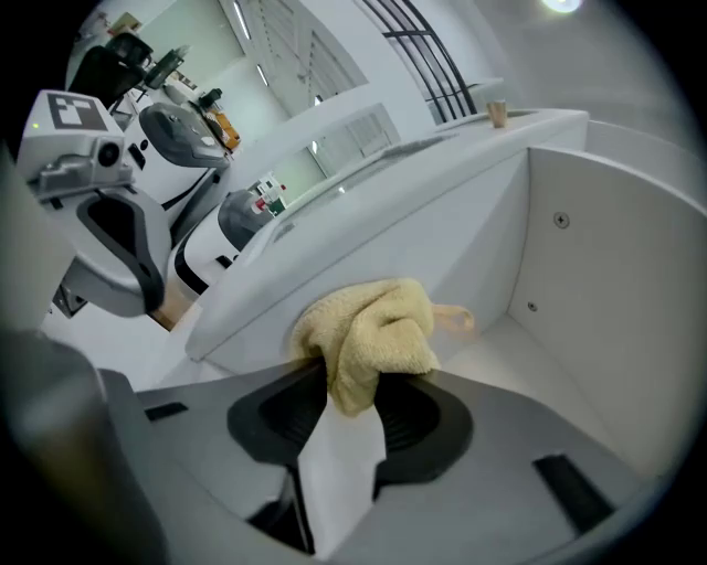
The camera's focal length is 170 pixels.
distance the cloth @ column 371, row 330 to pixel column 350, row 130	287.7 cm
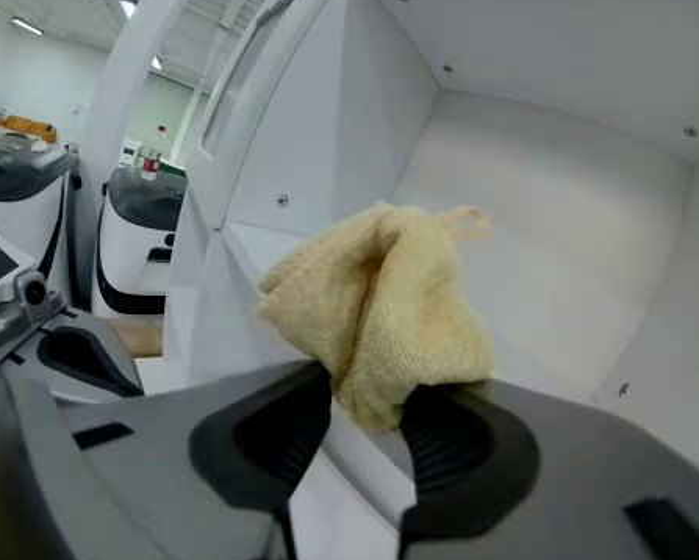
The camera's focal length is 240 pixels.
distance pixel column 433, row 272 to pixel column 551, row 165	28.1 cm
